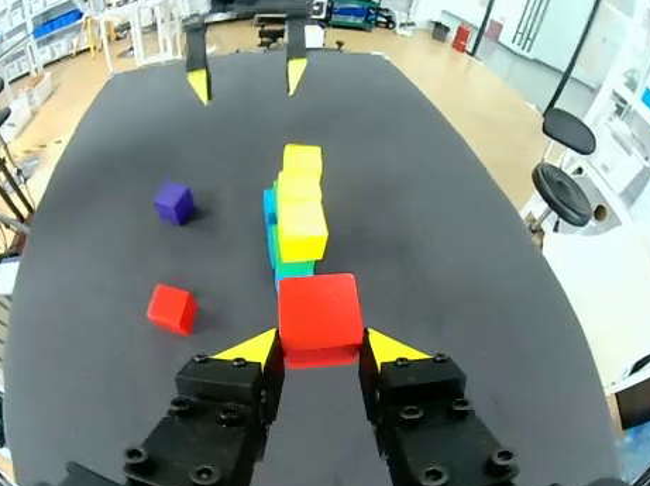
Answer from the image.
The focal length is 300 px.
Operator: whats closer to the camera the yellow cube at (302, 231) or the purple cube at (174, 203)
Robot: The yellow cube is closer.
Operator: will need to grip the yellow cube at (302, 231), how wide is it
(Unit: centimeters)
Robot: Just about 3.2 cm.
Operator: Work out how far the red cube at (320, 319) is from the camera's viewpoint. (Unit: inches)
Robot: Estimated at 4.0 in.
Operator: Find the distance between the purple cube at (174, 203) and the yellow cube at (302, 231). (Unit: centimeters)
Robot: Roughly 15.7 cm in a straight line.
